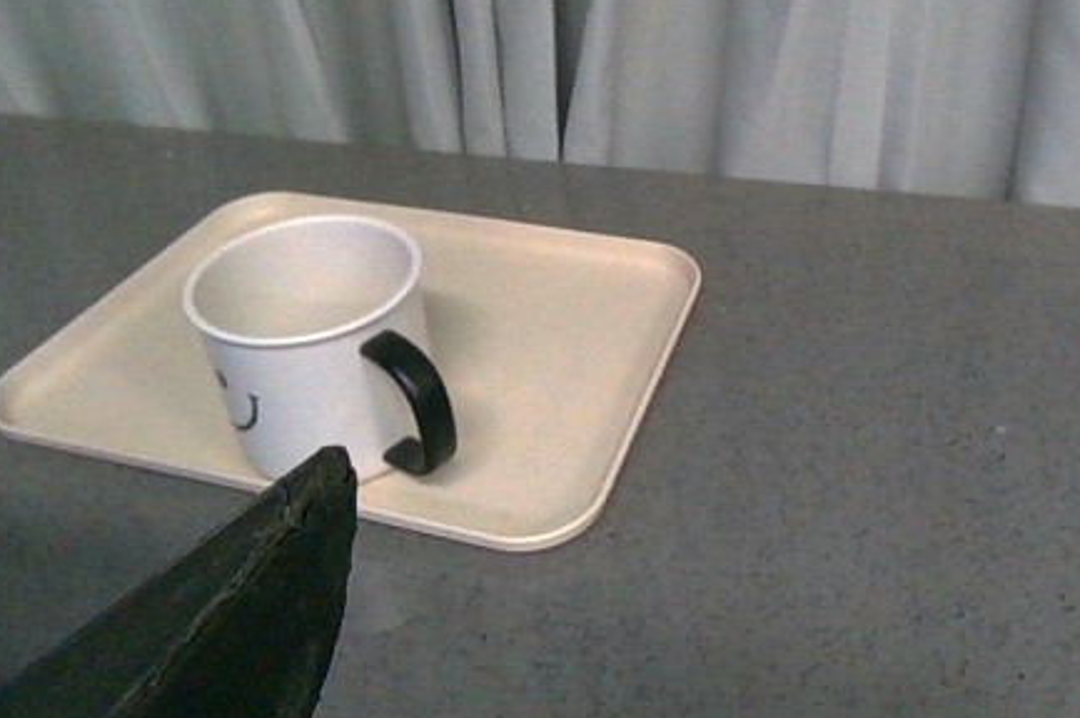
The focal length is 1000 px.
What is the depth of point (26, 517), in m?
0.418
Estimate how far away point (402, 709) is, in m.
0.341
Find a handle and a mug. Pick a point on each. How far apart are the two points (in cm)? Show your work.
Handle: at (417, 457), depth ≈ 42.1 cm
Mug: at (305, 310), depth ≈ 46.1 cm
Offset in the image plane ≈ 8.7 cm
Depth offset = 46.1 - 42.1 = 4.0 cm
Distance = √(offset in the image plane² + depth offset²) = √(8.7² + 4.0²) = 9.6 cm
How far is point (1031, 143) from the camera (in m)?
0.613
